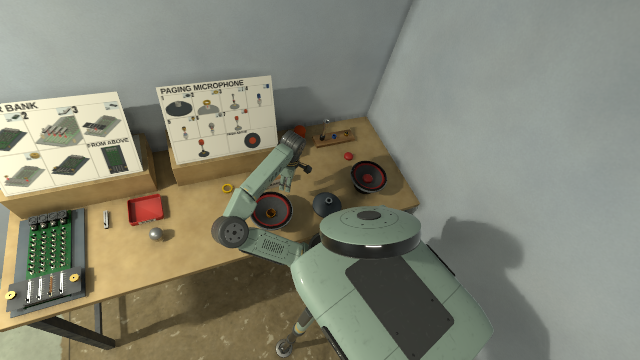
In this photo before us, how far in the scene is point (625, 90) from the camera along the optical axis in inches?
28.66

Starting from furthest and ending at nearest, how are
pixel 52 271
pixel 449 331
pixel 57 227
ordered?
pixel 57 227 → pixel 52 271 → pixel 449 331

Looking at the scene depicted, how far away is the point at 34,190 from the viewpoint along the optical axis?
108.4cm

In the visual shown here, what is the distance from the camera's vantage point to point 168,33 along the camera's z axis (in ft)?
3.368

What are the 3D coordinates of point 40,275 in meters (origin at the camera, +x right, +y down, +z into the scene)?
(-0.932, 0.319, 1.045)

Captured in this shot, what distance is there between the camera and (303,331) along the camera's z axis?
3.950 feet

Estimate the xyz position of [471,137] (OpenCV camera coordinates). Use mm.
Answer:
(561, -157, 1159)

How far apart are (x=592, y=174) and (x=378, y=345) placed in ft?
2.341

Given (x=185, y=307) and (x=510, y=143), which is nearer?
(x=510, y=143)

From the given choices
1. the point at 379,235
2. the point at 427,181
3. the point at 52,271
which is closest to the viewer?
the point at 379,235

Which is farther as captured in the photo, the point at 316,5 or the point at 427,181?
the point at 427,181

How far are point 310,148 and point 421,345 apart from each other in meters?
1.049

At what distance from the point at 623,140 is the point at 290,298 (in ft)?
5.740

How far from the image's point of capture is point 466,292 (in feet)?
2.831

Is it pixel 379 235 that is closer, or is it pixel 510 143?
pixel 379 235

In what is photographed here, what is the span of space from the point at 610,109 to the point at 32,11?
4.970ft

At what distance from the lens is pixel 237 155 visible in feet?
4.349

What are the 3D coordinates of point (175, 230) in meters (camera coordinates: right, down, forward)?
(-0.568, 0.199, 1.231)

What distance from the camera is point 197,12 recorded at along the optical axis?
39.66 inches

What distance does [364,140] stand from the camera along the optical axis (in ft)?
5.531

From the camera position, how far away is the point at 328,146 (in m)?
1.617

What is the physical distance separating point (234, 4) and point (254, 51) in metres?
0.191

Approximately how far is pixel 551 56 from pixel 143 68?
50.00 inches
